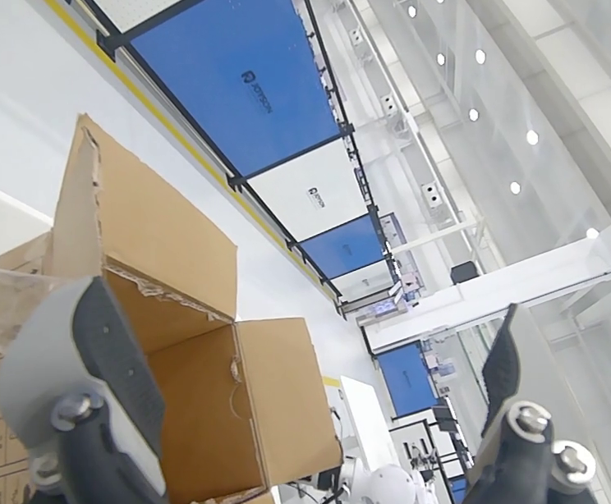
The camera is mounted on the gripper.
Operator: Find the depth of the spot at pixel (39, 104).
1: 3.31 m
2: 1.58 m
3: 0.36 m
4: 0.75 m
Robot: 2
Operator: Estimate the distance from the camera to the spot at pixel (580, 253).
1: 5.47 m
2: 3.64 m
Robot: 1
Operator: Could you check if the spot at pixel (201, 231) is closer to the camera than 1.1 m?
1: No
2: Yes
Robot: 2
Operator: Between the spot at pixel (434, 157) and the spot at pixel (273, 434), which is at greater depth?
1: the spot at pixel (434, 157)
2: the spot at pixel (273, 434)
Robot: 1
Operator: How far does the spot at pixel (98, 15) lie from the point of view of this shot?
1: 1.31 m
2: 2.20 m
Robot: 2
